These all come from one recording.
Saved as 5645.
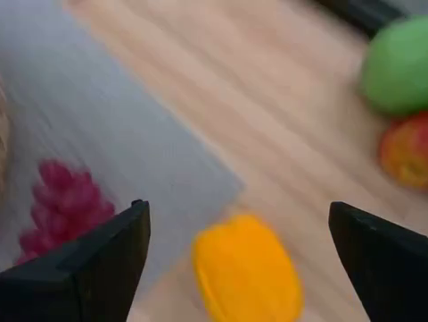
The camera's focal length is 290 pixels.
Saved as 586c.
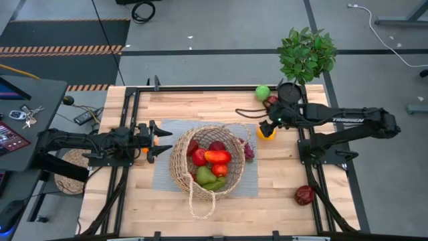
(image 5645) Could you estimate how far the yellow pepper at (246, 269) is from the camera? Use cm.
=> 19.6 cm
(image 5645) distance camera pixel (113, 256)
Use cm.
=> 7.4 cm
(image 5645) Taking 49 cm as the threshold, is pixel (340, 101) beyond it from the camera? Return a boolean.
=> false
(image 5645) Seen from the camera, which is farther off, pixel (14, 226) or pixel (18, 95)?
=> pixel (18, 95)
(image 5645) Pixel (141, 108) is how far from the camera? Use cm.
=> 29.1 cm
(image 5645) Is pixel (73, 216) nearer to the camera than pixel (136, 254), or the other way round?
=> pixel (136, 254)
